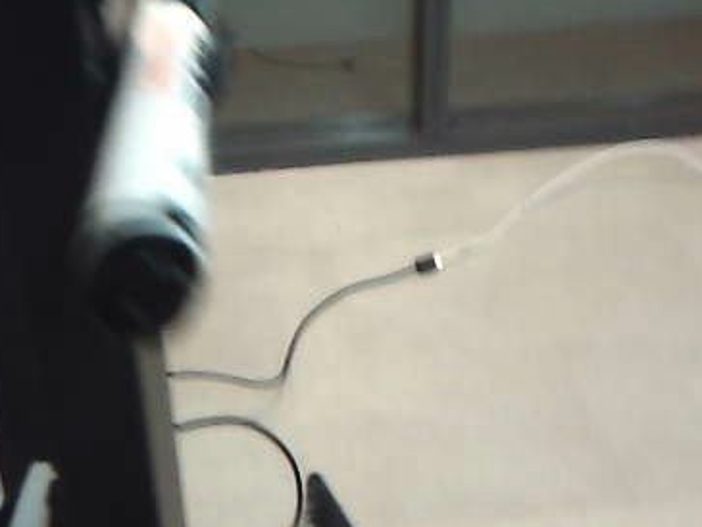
**Question:** Is the blurry marker pen @ [150, 199] still farther away than 50 mm along the line the tool tip is pointing? Write 1 for yes and 0 for no.
**Answer:** 0

**Question:** Compute the x-y correction (tool frame, no approach) needed to point the gripper at the blurry marker pen @ [150, 199]. (Unit: mm)
**Answer:** 5 mm left; 18 mm up

